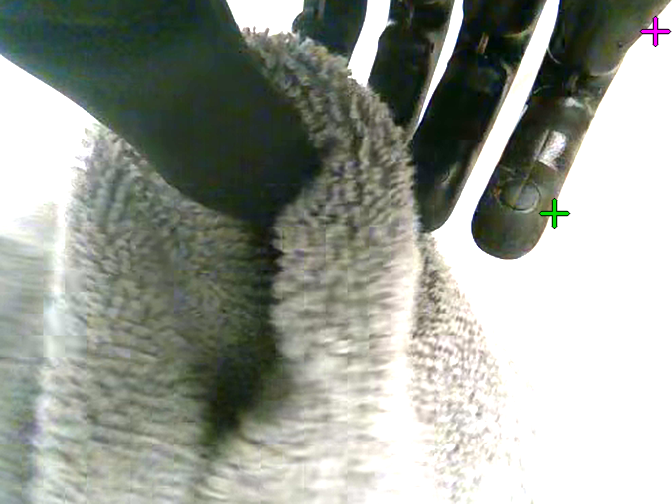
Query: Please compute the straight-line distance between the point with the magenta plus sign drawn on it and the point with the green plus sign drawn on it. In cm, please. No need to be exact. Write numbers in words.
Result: twenty-eight centimetres
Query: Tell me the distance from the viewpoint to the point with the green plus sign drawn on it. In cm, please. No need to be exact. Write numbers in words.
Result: seventy-four centimetres
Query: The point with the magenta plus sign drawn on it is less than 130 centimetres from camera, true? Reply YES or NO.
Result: YES
